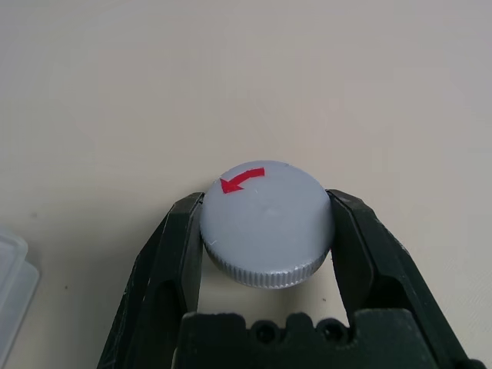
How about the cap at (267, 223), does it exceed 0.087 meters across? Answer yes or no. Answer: no
